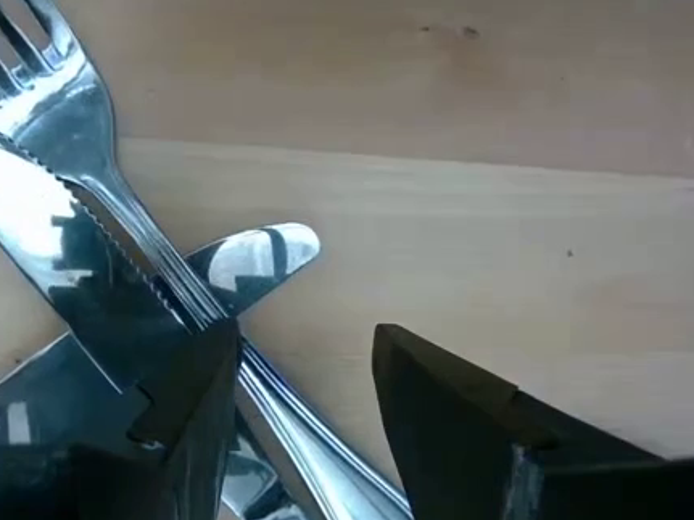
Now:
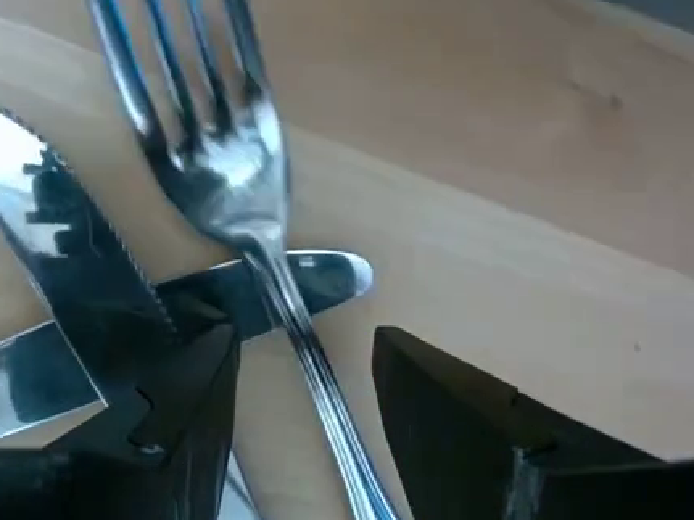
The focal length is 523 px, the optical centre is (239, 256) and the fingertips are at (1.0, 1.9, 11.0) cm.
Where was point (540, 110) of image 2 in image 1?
[400, 59]
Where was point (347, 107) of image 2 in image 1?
[211, 108]
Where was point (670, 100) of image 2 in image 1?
[524, 14]
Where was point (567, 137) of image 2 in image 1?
[436, 77]
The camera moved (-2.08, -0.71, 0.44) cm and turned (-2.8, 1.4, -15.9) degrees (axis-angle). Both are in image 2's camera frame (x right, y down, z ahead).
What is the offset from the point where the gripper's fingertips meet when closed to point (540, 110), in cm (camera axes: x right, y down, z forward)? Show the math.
Same point in image 1: (400, 59)
Lens distortion: small
With the camera's turn undone = (400, 59) rotated by (2.8, -1.4, 15.9) degrees = (441, 82)
Disparity in x = 441 - 540 = -99 px
Pixels from centre = 441 - 239 = 202 px
Depth = (focal length * move right - pixels from centre * move ahead) / disparity = (523 * (-2.08) - 202 * 0.44) / (-99) = (-1087.84 - 88.88) / (-99) = -1176.72 / (-99) = 11.9 cm
Right of the camera = (x - centre x) * depth / focal length = (540 - 239) * 11.9 / 523 = 6.8 cm
Down from the camera = (y - centre y) * depth / focal length = (110 - 256) * 11.9 / 523 = -3.3 cm
From the fingertips = (right, down, depth) - fingertips = (6.8, -3.3, 11.9) - (1.0, 1.9, 11.0) = (5.8, -5.2, 0.9) cm
Would the fingertips close on that exact spot? no
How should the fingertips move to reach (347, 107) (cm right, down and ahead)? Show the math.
Same point in image 1: (211, 108)
Lens distortion: small
With the camera's turn undone = (211, 108) rotated by (2.8, -1.4, 15.9) degrees = (244, 76)
Disparity in x = 244 - 347 = -103 px
Pixels from centre = 244 - 239 = 5 px
Depth = (focal length * move right - pixels from centre * move ahead) / disparity = (523 * (-2.08) - 5 * 0.44) / (-103) = (-1087.84 - 2.2) / (-103) = -1090.04 / (-103) = 10.6 cm
Right of the camera = (x - centre x) * depth / focal length = (347 - 239) * 10.6 / 523 = 2.2 cm
Down from the camera = (y - centre y) * depth / focal length = (107 - 256) * 10.6 / 523 = -3.0 cm
From the fingertips = (right, down, depth) - fingertips = (2.2, -3.0, 10.6) - (1.0, 1.9, 11.0) = (1.2, -4.9, -0.4) cm
Would the fingertips close on that exact spot? no
